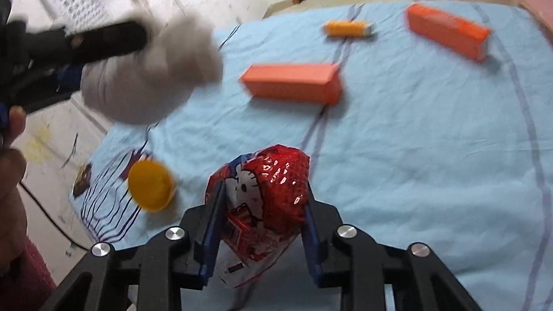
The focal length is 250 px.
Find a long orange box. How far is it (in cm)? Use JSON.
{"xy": [313, 83], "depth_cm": 19.0}
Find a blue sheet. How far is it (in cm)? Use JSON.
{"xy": [439, 149], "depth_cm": 12.6}
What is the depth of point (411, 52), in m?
0.194
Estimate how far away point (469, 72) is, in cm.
14.8
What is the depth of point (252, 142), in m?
0.206
